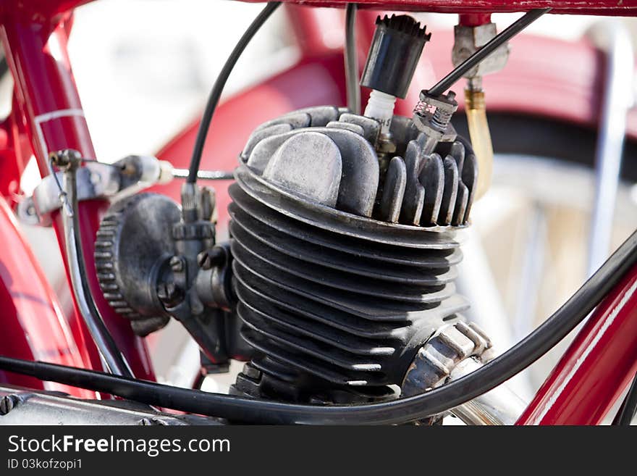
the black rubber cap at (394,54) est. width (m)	0.02
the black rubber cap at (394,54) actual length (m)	0.03
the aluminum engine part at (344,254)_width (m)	0.11
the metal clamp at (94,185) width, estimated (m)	0.02
